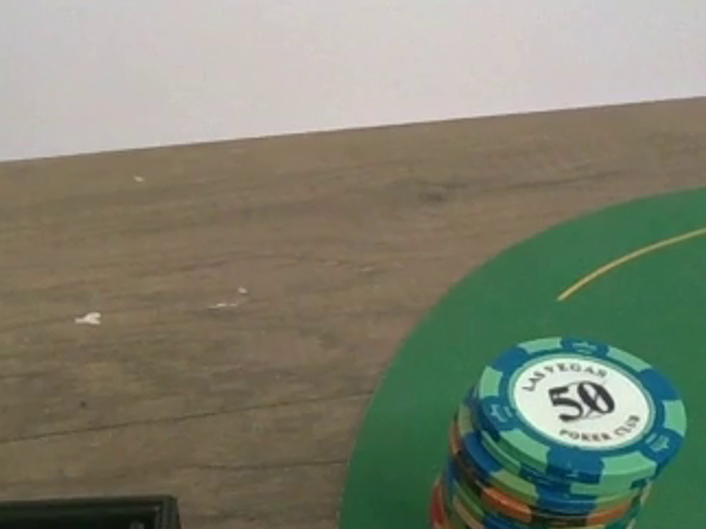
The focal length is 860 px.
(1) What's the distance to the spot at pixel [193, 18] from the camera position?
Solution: 45.3 centimetres.
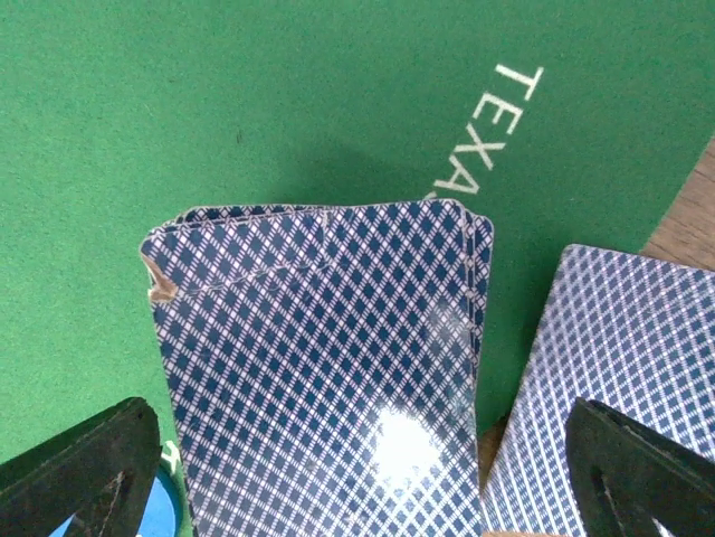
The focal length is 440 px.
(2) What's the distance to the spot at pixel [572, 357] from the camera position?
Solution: 10.7 centimetres.
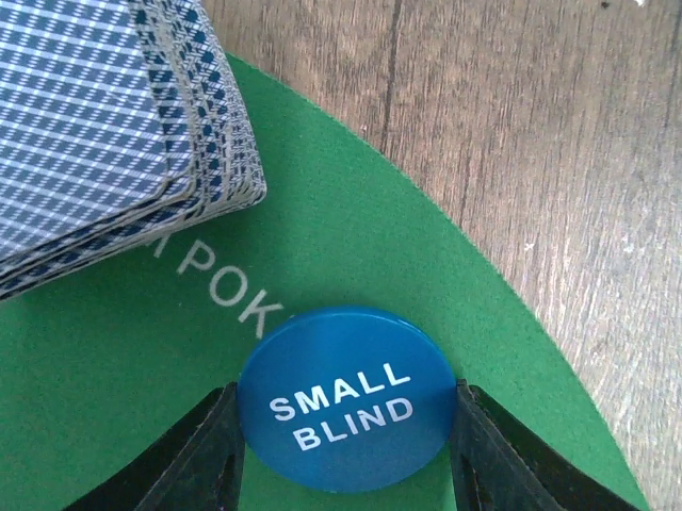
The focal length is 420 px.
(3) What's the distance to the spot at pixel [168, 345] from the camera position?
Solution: 10.6 centimetres.
